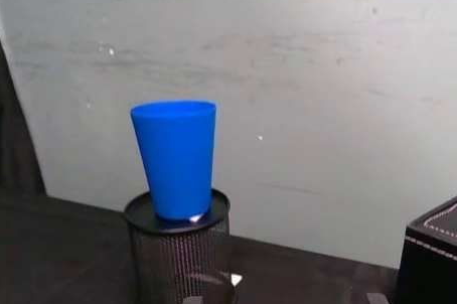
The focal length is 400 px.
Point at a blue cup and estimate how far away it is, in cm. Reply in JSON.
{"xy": [173, 130], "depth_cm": 27.0}
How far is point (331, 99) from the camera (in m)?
0.64
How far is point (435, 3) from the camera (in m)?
0.54
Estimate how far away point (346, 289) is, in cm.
37.7
